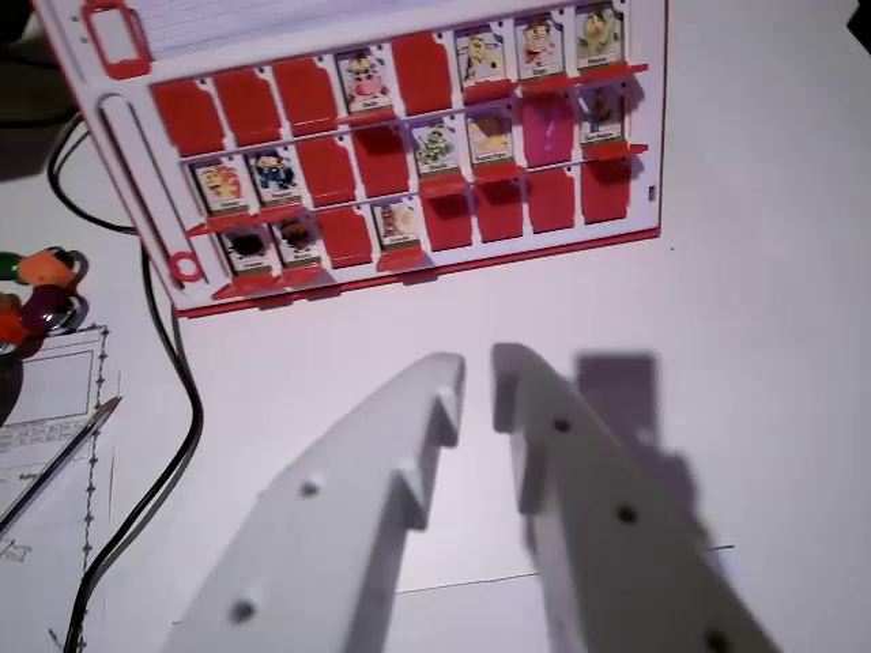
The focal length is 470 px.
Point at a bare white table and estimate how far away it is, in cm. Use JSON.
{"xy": [762, 313], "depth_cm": 27.7}
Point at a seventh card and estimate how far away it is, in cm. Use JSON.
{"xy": [550, 131], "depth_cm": 26.1}
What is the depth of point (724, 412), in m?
0.26
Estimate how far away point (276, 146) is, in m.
0.26
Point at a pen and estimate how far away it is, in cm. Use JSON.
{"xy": [60, 457], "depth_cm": 28.5}
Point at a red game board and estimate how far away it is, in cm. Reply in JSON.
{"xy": [408, 138], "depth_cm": 26.1}
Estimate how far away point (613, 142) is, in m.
0.27
